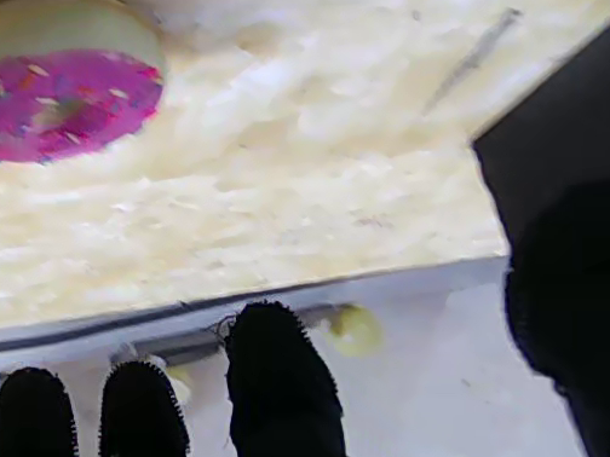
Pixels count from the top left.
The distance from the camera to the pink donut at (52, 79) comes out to 15.5 cm.
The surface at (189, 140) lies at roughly 24.6 cm from the camera.
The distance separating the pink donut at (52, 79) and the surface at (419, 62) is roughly 13.2 cm.
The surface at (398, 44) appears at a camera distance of 22.6 cm.
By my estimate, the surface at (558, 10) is 23.4 cm from the camera.
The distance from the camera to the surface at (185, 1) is 17.7 cm.
